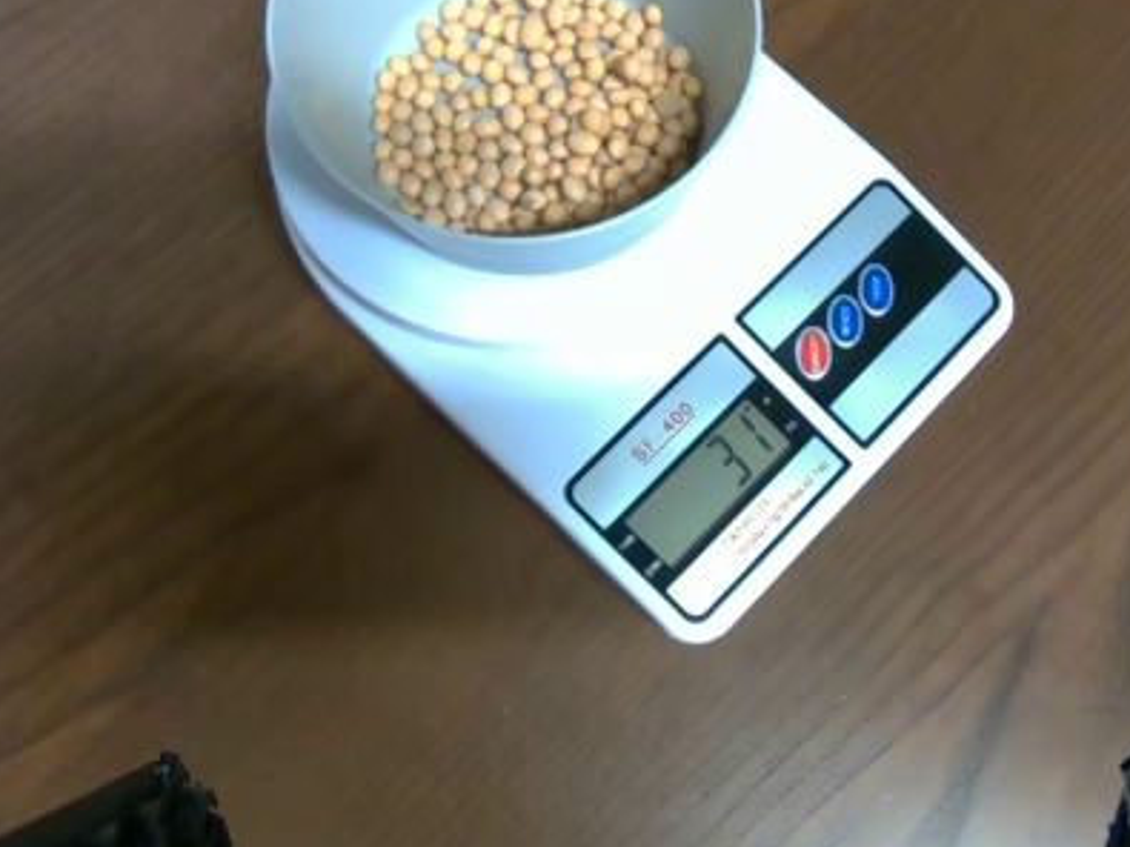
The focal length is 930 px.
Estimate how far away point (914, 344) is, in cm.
28.3
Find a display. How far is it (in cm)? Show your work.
Pixel: (742, 447)
Opposite edges: (647, 545), (771, 421)
Apparent size = sqrt((771 - 647)**2 + (545 - 421)**2) = 175 px
True size ~ 5.1 cm
Depth = focal length * true size / apparent size = 930 * 5.1 / 175 = 27.1 cm
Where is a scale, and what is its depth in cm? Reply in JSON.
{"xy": [693, 384], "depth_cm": 27.2}
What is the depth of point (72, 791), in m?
0.26
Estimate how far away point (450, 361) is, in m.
0.27
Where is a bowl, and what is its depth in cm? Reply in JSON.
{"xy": [336, 32], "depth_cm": 23.7}
